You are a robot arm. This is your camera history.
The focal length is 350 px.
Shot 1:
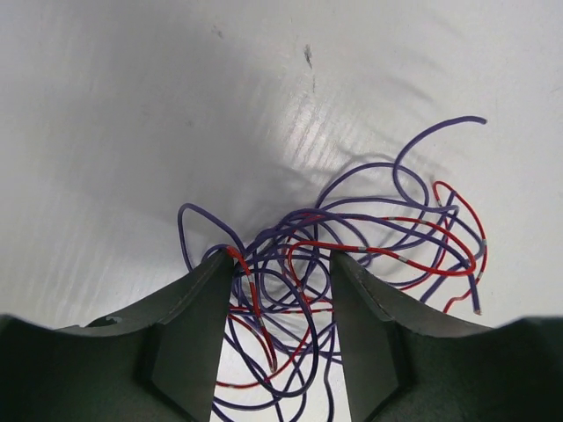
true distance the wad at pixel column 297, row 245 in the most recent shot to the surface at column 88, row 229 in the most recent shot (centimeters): 8.6
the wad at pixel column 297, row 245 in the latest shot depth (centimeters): 15.2
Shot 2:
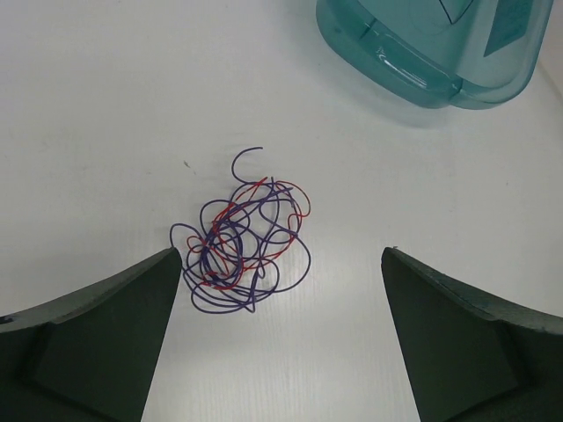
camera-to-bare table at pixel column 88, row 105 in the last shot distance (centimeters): 29.6
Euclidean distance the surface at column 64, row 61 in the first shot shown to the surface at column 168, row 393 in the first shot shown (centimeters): 10.9
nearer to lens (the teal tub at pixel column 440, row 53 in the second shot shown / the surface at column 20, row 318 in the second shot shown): surface at column 20, row 318 in the second shot shown
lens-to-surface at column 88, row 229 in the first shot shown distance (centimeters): 13.7
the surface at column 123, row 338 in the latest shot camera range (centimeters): 9.8
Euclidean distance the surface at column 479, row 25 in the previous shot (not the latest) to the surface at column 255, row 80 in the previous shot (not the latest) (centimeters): 9.4
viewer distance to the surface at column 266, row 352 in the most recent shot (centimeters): 30.7
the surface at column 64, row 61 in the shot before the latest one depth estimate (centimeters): 11.3
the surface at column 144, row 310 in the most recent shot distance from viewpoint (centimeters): 11.2
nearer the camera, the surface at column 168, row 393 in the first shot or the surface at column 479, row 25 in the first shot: surface at column 168, row 393 in the first shot
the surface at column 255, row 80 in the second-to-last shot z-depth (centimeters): 12.8
